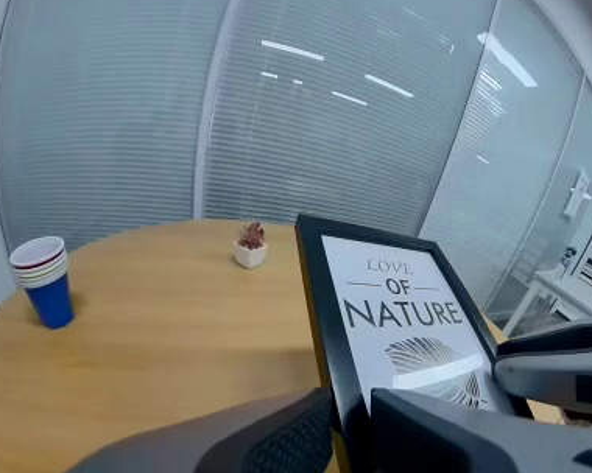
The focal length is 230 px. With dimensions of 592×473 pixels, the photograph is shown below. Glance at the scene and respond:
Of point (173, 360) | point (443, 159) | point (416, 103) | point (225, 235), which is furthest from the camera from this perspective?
point (443, 159)

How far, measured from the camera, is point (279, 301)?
39.9 cm

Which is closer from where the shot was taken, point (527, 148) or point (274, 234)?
point (274, 234)

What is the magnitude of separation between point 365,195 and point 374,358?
103.1 centimetres

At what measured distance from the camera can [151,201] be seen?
0.935 metres

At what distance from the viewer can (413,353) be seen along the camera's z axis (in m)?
0.114

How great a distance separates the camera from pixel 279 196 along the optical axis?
102.3 cm

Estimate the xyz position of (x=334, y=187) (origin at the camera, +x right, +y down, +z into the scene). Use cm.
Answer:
(16.3, -22.0, 103.7)

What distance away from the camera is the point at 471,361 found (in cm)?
11.5

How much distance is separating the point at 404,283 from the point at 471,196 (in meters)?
1.382

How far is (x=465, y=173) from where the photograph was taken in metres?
1.073

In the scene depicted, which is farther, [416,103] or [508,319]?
[508,319]

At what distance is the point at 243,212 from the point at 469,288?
1657 mm

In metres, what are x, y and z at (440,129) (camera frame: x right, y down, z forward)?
(0.666, -0.550, 0.978)

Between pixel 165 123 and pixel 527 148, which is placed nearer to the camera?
pixel 165 123

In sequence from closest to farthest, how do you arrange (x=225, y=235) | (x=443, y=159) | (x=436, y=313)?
(x=436, y=313) < (x=225, y=235) < (x=443, y=159)

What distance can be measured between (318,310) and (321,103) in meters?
0.967

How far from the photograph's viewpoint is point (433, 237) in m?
1.206

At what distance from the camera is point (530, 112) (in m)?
0.955

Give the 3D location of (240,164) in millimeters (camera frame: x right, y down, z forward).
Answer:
(-222, -287, 951)

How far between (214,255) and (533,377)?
0.540 metres

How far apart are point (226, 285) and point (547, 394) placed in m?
0.442

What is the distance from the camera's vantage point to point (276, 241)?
65.5cm
